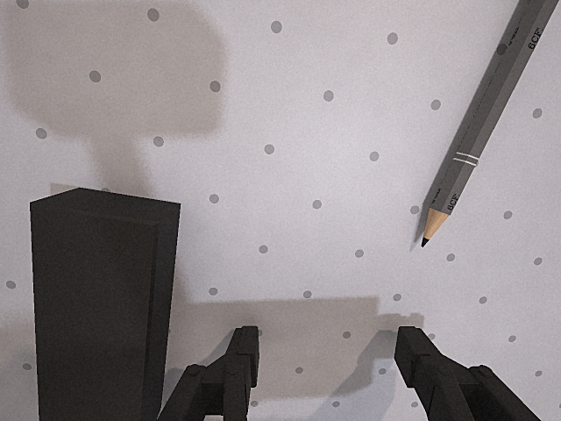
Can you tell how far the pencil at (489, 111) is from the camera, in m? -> approximately 0.109 meters
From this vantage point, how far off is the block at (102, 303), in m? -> approximately 0.100 meters
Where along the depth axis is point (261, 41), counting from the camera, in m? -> approximately 0.106 meters
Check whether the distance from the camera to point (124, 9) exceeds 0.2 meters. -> nope
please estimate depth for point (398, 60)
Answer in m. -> approximately 0.110 meters
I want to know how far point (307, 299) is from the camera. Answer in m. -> approximately 0.136 meters
